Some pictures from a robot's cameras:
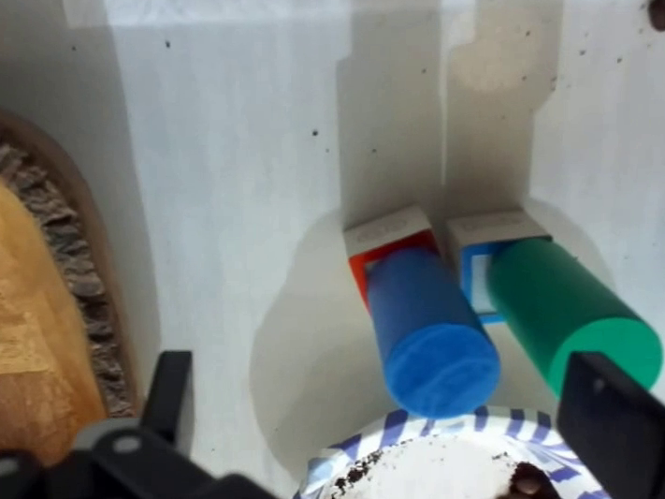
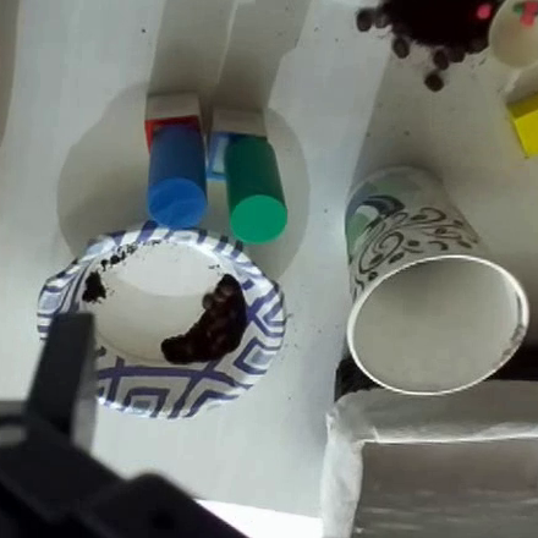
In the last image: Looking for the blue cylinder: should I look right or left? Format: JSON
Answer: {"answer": "left"}
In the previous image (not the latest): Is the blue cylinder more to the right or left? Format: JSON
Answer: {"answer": "right"}
